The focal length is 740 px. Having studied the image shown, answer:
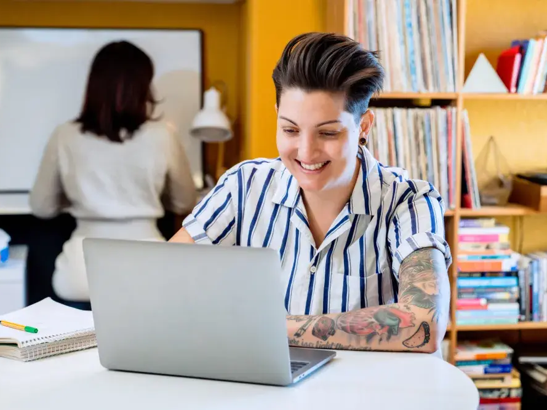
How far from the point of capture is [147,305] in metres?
1.18

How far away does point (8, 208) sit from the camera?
313cm

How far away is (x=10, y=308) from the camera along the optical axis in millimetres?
2980

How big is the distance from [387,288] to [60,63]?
94.5 inches

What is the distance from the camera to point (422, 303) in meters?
1.39

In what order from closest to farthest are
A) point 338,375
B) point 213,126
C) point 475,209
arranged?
point 338,375
point 475,209
point 213,126

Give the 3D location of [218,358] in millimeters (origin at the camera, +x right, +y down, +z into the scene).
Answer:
(-88, 244, 1170)

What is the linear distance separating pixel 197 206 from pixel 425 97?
47.4 inches

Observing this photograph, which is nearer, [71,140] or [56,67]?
[71,140]

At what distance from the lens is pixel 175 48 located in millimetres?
3581

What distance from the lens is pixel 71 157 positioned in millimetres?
2936

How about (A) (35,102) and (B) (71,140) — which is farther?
(A) (35,102)

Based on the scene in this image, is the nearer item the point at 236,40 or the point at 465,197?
the point at 465,197

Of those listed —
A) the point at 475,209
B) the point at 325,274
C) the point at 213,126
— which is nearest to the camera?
the point at 325,274

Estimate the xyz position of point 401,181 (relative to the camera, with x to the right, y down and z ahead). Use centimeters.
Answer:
(30, -5, 173)

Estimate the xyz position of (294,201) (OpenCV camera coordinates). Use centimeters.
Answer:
(5, -1, 173)

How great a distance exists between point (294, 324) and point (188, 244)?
12.9 inches

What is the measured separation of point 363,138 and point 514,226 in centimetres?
172

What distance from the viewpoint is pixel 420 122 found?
2689 millimetres

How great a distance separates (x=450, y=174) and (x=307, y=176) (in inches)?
49.0

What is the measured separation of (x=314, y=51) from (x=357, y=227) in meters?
0.41

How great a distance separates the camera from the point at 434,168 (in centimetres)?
270

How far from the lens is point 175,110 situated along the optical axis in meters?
3.60
